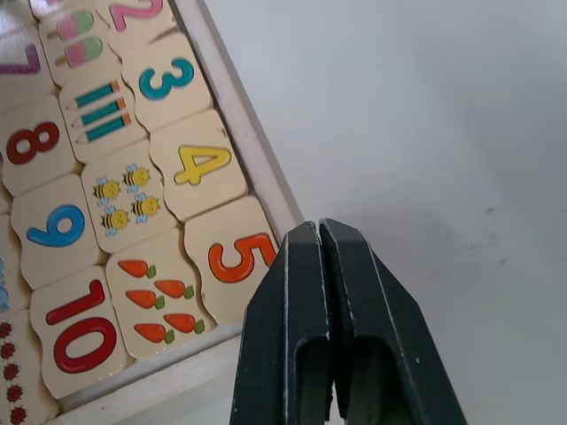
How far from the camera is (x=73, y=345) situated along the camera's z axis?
110mm

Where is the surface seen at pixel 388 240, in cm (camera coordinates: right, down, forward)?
(3.4, 1.0, 10.9)

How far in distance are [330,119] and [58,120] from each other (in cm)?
10.2

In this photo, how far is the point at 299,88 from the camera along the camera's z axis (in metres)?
0.12

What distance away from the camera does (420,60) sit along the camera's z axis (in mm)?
122

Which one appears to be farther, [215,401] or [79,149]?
[79,149]

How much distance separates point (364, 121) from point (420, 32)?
41 mm

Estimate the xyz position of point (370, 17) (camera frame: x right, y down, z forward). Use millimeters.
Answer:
(34, -72, 128)

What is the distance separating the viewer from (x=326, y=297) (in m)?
0.07

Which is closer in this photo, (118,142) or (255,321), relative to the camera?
(255,321)

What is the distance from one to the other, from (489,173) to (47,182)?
15.4 cm

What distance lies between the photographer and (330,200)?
0.375 ft

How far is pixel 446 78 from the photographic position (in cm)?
11.9

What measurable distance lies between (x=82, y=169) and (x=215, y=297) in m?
0.07

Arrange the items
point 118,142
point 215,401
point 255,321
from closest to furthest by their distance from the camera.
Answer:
point 255,321 → point 215,401 → point 118,142

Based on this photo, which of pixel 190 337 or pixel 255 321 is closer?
pixel 255 321

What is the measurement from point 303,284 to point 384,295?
16mm

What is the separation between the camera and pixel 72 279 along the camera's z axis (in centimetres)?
11.5

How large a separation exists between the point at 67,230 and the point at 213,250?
0.05m

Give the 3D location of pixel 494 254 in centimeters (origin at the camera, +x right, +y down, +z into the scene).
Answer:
(6.6, 1.4, 10.5)

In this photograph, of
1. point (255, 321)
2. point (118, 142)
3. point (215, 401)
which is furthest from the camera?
point (118, 142)

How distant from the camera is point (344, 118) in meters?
0.12

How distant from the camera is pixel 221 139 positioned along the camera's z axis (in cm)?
12.1
